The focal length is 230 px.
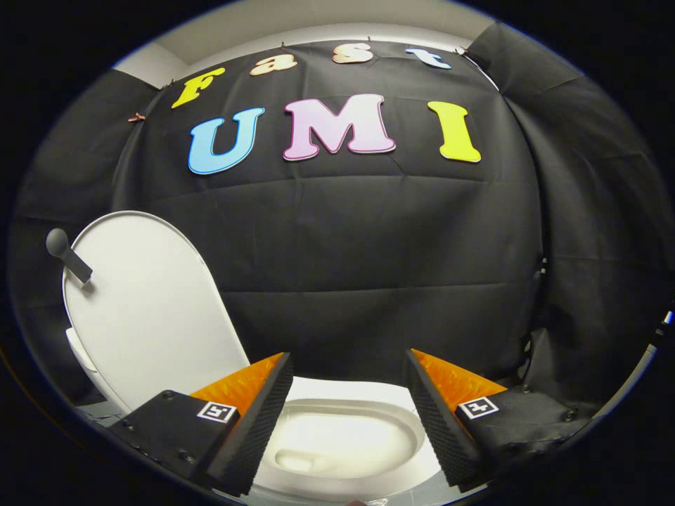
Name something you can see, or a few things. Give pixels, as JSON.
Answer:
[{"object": "toilet lid", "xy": [149, 309]}, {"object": "toilet bowl", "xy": [342, 439]}]

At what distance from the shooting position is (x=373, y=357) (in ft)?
2.163

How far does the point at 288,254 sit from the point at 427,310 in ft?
1.531

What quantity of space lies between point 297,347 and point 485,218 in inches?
30.77

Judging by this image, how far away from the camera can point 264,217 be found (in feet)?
2.232

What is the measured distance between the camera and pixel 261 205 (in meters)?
0.681

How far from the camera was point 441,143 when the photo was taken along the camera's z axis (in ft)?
2.126

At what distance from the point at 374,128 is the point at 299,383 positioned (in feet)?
2.791

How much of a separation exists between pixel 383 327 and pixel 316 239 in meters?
0.364

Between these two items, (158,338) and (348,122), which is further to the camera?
(348,122)

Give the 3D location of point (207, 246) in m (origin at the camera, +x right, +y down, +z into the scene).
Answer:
(-0.438, -0.030, 0.688)

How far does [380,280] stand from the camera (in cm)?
66.0

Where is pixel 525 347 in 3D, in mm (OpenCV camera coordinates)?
(767, 436, 625)

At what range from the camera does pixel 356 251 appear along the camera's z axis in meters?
0.665

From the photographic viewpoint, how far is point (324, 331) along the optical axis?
66.7 centimetres

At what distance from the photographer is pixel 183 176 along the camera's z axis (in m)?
0.697

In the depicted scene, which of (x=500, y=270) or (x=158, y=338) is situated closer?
(x=158, y=338)
